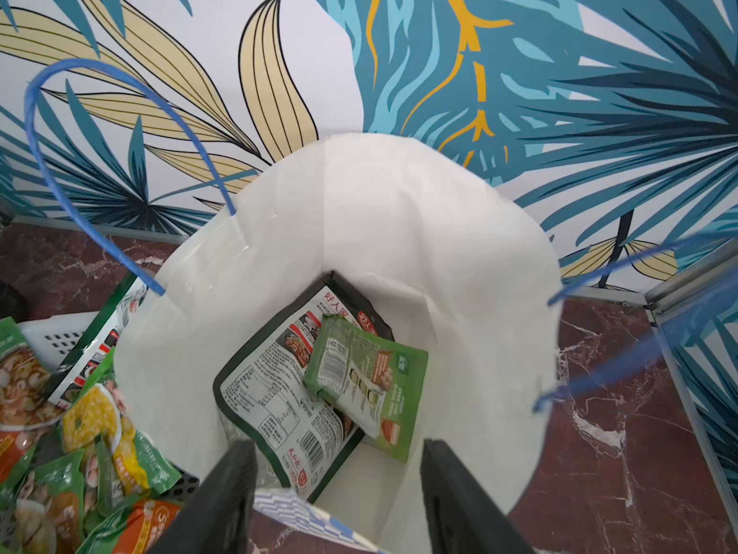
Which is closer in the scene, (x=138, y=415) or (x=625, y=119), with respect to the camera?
(x=138, y=415)

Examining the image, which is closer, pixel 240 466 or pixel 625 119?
pixel 240 466

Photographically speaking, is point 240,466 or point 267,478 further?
point 267,478

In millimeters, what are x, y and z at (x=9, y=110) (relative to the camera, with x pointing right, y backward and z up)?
(-485, -378, 209)

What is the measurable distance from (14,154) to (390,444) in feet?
2.21

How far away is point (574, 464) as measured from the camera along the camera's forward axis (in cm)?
43.7

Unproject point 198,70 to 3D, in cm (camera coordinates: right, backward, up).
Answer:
(-19.2, -33.7, 21.6)

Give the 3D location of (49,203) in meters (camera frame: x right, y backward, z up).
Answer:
(-0.577, -0.516, 0.123)

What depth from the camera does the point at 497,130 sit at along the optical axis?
0.39 m

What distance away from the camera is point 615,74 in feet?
1.10

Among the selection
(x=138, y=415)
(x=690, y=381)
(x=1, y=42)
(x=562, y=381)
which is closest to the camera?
(x=138, y=415)

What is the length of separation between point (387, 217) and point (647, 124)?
293 millimetres

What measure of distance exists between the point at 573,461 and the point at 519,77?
0.43m

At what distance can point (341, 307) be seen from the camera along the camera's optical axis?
0.44 m

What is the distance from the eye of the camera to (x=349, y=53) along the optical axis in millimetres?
324

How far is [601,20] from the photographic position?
303mm

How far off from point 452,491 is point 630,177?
19.28 inches

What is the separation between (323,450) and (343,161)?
27.8 cm

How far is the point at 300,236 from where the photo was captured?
0.35 m

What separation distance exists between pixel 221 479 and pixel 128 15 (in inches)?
16.66

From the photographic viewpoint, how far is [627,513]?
41.7 cm

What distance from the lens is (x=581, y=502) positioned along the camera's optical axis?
0.42 m

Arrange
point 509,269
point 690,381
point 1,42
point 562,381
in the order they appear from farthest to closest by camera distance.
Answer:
point 690,381
point 562,381
point 1,42
point 509,269
